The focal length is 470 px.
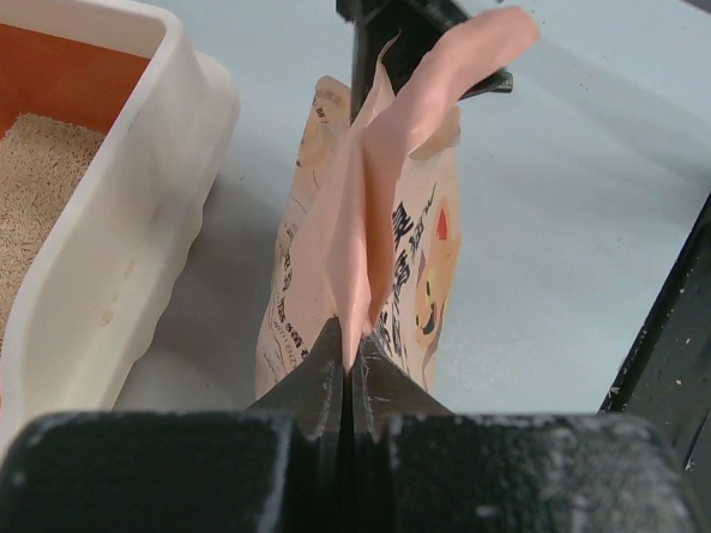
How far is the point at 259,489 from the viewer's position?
0.032 m

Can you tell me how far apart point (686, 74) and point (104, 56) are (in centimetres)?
63.7

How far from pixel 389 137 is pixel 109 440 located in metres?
0.107

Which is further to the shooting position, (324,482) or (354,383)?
(354,383)

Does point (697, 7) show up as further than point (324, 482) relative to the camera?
Yes

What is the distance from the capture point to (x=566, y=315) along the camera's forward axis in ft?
1.421

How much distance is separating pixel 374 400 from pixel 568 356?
1.270 feet

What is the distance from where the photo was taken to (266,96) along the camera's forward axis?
50.8 centimetres

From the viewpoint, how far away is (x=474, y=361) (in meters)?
0.410

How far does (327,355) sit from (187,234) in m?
0.248

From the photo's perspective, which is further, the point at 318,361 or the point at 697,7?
the point at 697,7

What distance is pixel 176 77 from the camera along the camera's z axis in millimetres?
315

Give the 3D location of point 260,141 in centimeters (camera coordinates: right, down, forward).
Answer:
(-9.8, -12.9, 48.4)

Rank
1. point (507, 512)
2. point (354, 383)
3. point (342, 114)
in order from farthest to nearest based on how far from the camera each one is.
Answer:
1. point (342, 114)
2. point (354, 383)
3. point (507, 512)

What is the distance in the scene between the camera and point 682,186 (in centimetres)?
49.9

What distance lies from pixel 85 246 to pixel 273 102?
0.298 metres

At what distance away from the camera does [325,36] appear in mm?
549

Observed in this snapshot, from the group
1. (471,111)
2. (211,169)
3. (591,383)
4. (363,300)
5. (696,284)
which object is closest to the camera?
(363,300)

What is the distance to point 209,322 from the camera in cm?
40.7

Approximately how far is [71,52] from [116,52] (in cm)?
4.8

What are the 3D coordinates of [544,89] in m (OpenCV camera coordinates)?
(0.219, -0.206, 0.540)

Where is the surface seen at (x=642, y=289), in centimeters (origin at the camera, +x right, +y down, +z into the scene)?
(27.6, 2.2, 44.9)

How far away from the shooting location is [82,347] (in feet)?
0.914
